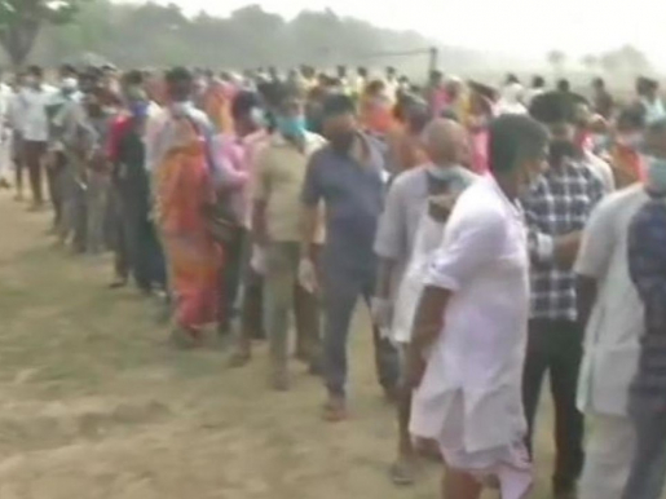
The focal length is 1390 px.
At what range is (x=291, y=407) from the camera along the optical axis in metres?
7.53

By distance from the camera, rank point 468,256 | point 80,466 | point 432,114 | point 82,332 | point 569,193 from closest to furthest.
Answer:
point 468,256
point 569,193
point 80,466
point 432,114
point 82,332

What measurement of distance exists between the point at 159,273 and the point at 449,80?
576cm

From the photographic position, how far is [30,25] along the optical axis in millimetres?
55586

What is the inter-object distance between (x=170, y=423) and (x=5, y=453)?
900mm

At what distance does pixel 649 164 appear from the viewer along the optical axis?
4.68m

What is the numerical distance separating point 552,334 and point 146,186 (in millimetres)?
5000

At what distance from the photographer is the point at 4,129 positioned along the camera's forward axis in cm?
1756

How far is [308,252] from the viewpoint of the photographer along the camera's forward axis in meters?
7.20

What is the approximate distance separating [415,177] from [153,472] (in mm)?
1884

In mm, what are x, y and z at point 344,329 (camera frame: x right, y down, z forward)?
(58, 398, 6933)

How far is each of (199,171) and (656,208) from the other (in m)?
4.76

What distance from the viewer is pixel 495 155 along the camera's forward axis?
171 inches

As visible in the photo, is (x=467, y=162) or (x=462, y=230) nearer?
(x=462, y=230)

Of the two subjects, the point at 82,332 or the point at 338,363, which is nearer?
the point at 338,363

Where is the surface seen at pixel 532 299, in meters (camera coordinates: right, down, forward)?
(0.77, 0.19, 5.39)

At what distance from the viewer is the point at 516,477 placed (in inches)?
175

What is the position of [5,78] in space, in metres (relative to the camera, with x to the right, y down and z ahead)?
(-4.86, -2.55, 20.64)

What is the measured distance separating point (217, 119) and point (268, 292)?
15.2 feet

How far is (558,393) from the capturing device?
5646 millimetres

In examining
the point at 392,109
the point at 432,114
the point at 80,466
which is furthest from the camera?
the point at 392,109

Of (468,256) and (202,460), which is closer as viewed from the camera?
(468,256)

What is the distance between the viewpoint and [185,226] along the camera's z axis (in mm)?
8679
